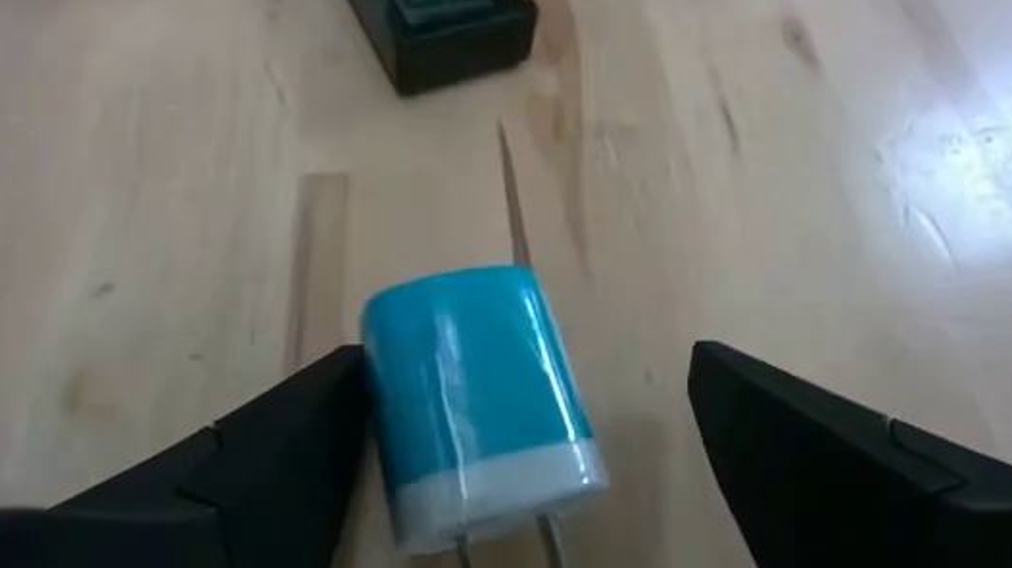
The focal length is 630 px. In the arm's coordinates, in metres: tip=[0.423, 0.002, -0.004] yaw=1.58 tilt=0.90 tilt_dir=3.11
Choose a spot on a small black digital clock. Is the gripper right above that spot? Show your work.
Small black digital clock: at (442, 10)
Going straight down, the gripper lands at: (543, 379)
Gap right in the image ~ -0.020 m
Gap up in the image ~ 0.083 m
Image right, in the arm's axes = (cos(yaw), sin(yaw)) = (cos(1.58), sin(1.58)) = (-0.009, 1.000)
Image up, in the arm's axes = (-sin(yaw), cos(yaw)) = (-1.000, -0.009)
Move = gap right * image right + gap up * image up = -0.020 * (-0.009, 1.000) + 0.083 * (-1.000, -0.009) = (-0.083, -0.021) m
Target = tip + move = (0.423, 0.002) + (-0.083, -0.021) = (0.340, -0.019) m
Length of the move = sqrt((-0.083)**2 + (-0.021)**2) = 0.086 m
Lined up (within 0.02 m)? 0.086 >= 0.02, so no
